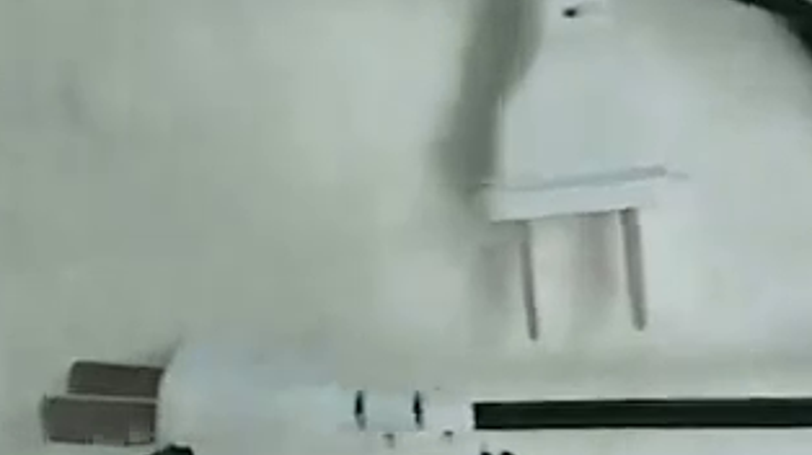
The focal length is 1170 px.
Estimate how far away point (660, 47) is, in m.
0.145
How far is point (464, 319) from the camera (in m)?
0.155
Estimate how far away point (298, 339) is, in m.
0.160
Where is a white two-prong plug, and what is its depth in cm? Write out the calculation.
Pixel: (572, 140)
Edge pixels: (499, 127), (644, 152)
Span in pixels = √((644 − 499)² + (152 − 127)²) = 147 px
True span ≈ 1.9 cm
Distance from the camera = focal length × true span / span in pixels = 1170 × 1.9 / 147 = 15.1 cm
